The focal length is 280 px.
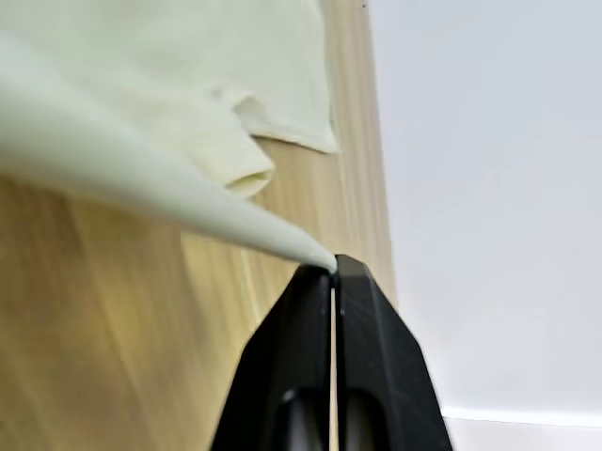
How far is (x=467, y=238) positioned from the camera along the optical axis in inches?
23.67

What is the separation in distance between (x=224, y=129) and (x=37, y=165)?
0.087 metres

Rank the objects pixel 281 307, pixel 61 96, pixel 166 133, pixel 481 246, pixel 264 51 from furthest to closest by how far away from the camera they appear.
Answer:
1. pixel 481 246
2. pixel 264 51
3. pixel 166 133
4. pixel 61 96
5. pixel 281 307

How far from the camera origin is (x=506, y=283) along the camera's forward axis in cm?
61.1

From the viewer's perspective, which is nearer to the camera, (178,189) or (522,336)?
(178,189)

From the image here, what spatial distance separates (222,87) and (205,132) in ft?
0.128

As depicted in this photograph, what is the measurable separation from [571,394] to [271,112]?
871 mm

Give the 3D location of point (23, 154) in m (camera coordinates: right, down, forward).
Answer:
(-0.089, -0.027, 0.089)

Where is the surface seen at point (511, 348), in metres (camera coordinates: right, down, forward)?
(0.467, 0.245, 0.653)

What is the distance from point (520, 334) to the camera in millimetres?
636

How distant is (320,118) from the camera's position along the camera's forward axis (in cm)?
29.1

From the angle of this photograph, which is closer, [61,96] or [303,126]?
[61,96]

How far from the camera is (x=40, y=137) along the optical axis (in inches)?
3.60

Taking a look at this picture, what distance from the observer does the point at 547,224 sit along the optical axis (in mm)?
550

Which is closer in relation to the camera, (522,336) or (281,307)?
(281,307)

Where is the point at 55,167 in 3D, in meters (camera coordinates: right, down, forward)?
(-0.084, -0.025, 0.095)

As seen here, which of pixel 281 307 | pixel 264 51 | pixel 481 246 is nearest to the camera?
pixel 281 307

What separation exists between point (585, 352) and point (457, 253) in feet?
1.142

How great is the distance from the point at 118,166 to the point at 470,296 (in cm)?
71.1

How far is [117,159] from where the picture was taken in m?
0.103

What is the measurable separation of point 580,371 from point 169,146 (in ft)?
2.911

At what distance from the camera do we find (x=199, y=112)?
0.497 ft

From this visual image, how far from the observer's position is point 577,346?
60.3 centimetres
